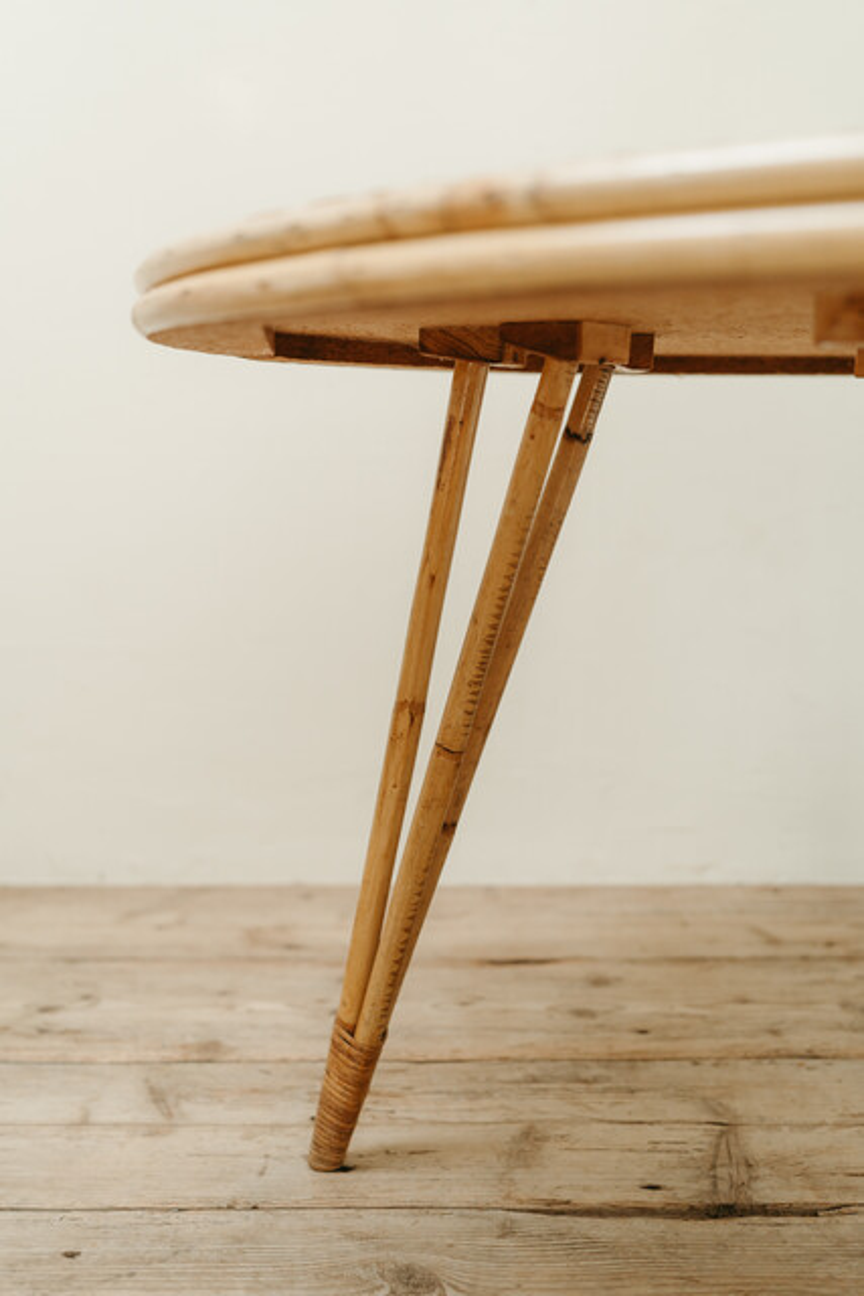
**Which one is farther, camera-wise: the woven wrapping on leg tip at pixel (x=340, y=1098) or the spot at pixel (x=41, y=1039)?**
spot at pixel (x=41, y=1039)

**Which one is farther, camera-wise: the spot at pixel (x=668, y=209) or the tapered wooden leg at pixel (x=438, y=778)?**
tapered wooden leg at pixel (x=438, y=778)

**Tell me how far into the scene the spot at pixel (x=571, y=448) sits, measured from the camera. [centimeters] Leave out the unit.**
97.8

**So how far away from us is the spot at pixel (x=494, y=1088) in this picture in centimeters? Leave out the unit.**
108.3

